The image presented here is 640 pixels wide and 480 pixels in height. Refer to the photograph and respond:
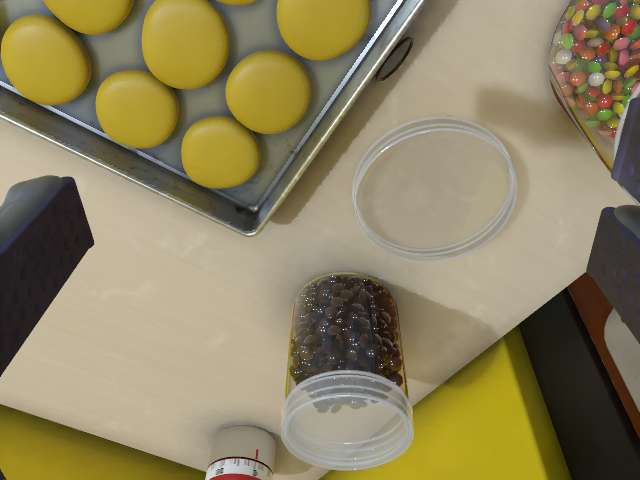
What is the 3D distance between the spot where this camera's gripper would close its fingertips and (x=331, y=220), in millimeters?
250

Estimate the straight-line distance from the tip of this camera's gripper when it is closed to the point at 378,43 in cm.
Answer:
19.3

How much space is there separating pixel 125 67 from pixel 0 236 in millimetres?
234

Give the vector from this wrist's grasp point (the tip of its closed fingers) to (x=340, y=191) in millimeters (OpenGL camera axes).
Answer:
(9, 22, -235)

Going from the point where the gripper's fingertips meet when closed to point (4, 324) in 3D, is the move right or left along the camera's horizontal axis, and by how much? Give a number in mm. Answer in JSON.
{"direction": "left", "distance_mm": 62}

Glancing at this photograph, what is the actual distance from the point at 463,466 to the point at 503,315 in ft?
0.392

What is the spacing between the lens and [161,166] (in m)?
0.351

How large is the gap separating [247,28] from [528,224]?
0.223 meters

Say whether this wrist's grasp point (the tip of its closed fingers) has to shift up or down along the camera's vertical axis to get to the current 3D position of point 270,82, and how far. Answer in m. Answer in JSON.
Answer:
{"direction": "up", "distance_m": 0.076}

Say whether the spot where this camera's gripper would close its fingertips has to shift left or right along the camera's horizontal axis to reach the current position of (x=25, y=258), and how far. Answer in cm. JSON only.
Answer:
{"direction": "left", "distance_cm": 6.2}

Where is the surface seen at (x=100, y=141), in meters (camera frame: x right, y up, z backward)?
(-0.132, 0.059, -0.336)

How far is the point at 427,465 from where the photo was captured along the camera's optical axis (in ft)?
1.519

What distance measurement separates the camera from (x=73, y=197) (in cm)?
12.7

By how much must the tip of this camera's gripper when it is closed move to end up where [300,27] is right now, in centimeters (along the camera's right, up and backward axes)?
(-1.5, 10.0, -15.6)

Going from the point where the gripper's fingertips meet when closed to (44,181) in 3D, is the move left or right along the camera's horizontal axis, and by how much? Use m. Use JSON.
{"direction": "left", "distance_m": 0.065}

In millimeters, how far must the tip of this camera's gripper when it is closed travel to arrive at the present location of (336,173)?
229

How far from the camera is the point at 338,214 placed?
37.7 centimetres

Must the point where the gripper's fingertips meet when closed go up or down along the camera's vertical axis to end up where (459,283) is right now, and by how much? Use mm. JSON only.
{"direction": "down", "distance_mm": 42}

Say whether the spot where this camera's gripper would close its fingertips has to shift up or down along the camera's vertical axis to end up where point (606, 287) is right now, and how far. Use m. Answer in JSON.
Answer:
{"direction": "down", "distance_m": 0.020}

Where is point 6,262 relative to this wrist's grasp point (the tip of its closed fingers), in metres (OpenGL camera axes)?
(-0.062, -0.013, 0.028)
